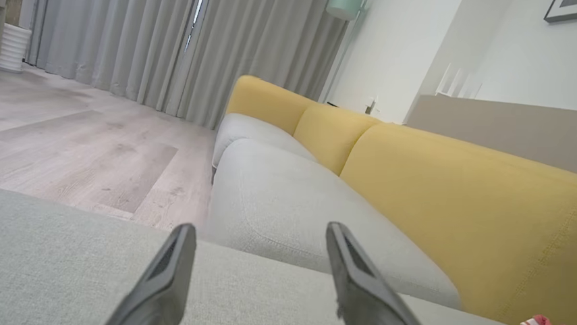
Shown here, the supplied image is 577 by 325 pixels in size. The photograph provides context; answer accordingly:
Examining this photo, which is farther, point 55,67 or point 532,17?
point 55,67

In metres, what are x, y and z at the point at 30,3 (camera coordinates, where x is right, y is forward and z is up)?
(-2.427, 3.034, 1.511)

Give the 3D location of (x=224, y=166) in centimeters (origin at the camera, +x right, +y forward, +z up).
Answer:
(-25.0, 127.6, -1.6)

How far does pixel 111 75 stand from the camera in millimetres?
3385

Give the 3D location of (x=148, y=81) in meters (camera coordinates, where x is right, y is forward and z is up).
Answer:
(-1.467, 3.471, 0.850)

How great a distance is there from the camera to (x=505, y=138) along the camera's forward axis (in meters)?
1.307

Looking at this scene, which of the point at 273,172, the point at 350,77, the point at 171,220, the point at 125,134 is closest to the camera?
the point at 273,172

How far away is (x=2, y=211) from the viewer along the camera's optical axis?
0.314 meters

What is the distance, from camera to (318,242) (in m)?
0.664

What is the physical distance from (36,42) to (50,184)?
2.906 metres

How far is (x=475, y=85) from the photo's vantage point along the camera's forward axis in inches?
76.50

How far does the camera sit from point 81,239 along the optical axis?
316mm

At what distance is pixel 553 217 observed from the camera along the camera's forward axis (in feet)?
2.343

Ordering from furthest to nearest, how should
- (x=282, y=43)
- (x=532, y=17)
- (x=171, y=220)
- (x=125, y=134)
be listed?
1. (x=282, y=43)
2. (x=125, y=134)
3. (x=532, y=17)
4. (x=171, y=220)

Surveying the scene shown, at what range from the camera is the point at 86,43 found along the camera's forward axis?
10.755ft

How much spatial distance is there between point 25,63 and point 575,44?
4202 millimetres

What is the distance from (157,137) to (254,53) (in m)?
1.657

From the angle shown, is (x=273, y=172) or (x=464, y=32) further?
(x=464, y=32)

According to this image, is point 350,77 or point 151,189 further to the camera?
point 350,77

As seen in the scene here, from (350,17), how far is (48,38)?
9.592 ft

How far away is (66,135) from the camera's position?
1.680 metres

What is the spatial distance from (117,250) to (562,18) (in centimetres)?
198.7

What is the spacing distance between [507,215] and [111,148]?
1783 mm
